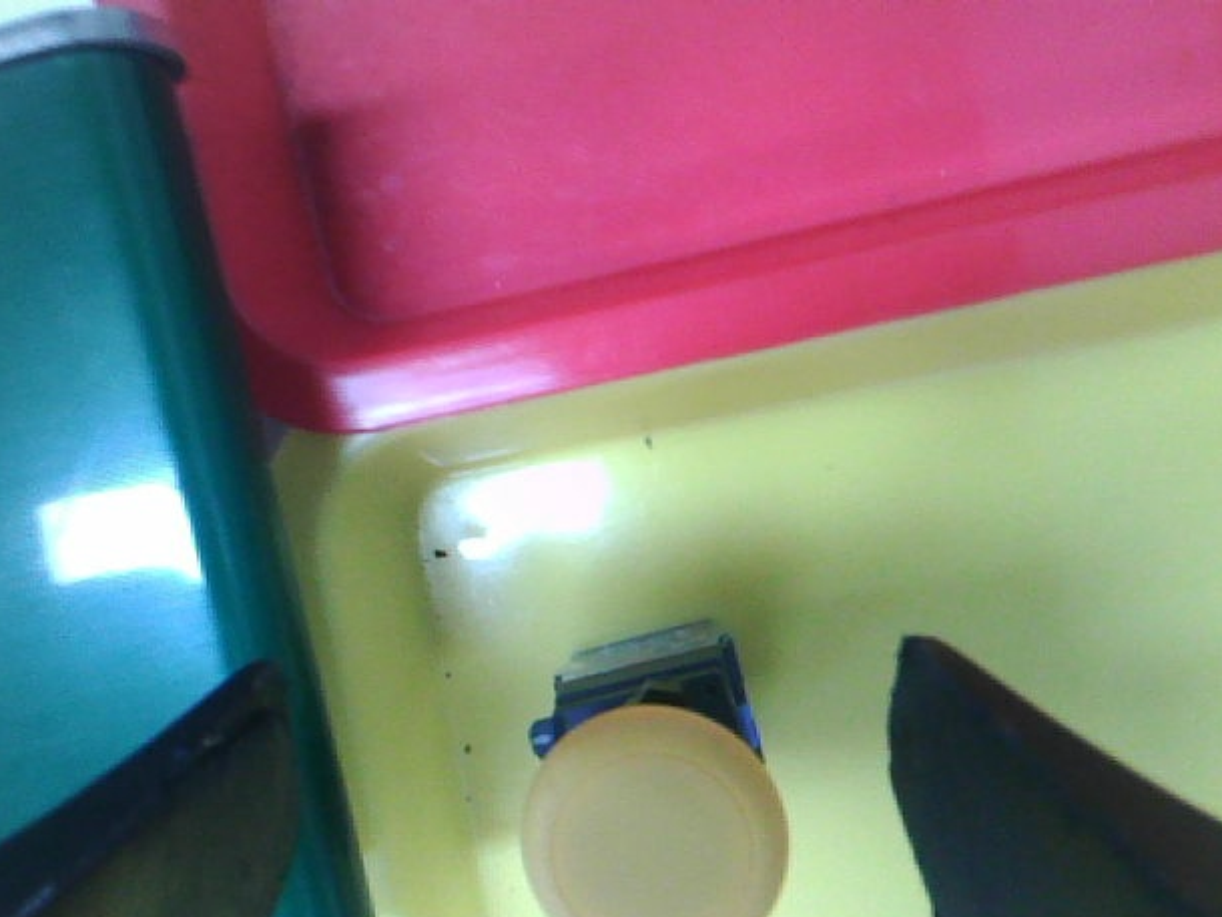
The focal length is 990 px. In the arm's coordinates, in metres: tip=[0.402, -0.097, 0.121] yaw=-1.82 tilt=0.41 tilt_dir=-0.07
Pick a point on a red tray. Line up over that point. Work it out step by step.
Red tray: at (488, 201)
Spot straight below the gripper: (637, 630)
Offset right in the image ~ -0.031 m
Offset up in the image ~ 0.093 m
Image right, in the arm's axes = (cos(yaw), sin(yaw)) = (cos(-1.82), sin(-1.82)) = (-0.247, -0.969)
Image up, in the arm's axes = (-sin(yaw), cos(yaw)) = (0.969, -0.247)
Move = offset right * image right + offset up * image up = -0.031 * (-0.247, -0.969) + 0.093 * (0.969, -0.247) = (0.098, 0.007) m
New position = tip + move = (0.402, -0.097) + (0.098, 0.007) = (0.500, -0.090) m
Distance to move = sqrt(0.098**2 + 0.007**2) = 0.098 m
Already lined up (within 0.02 m)? 0.098 >= 0.02, so no
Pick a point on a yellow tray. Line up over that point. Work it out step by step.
Yellow tray: at (996, 480)
Spot straight below the gripper: (637, 630)
Offset right in the image ~ 0.076 m
Offset up in the image ~ 0.030 m
Image right, in the arm's axes = (cos(yaw), sin(yaw)) = (cos(-1.82), sin(-1.82)) = (-0.247, -0.969)
Image up, in the arm's axes = (-sin(yaw), cos(yaw)) = (0.969, -0.247)
Move = offset right * image right + offset up * image up = 0.076 * (-0.247, -0.969) + 0.030 * (0.969, -0.247) = (0.010, -0.081) m
New position = tip + move = (0.402, -0.097) + (0.010, -0.081) = (0.412, -0.178) m
Distance to move = sqrt(0.010**2 + (-0.081)**2) = 0.082 m
Already lined up (within 0.02 m)? 0.082 >= 0.02, so no
